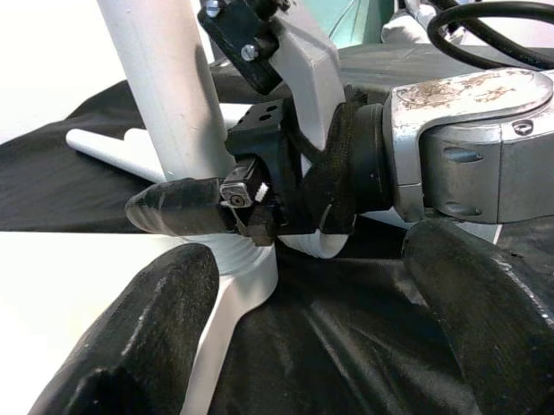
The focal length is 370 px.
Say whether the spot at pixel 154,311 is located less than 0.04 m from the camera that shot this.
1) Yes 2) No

2)

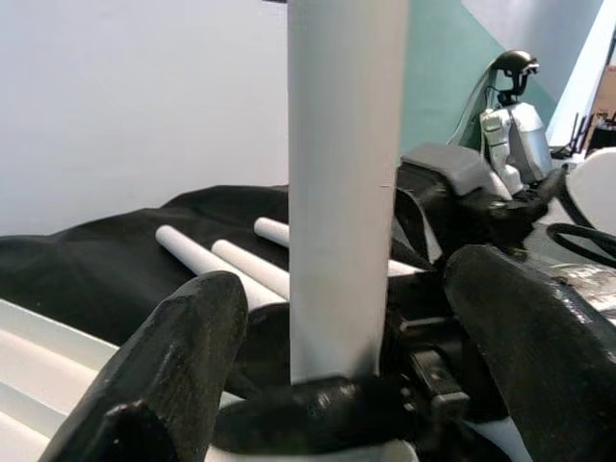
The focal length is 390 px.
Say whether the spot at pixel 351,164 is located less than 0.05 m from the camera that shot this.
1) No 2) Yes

1)

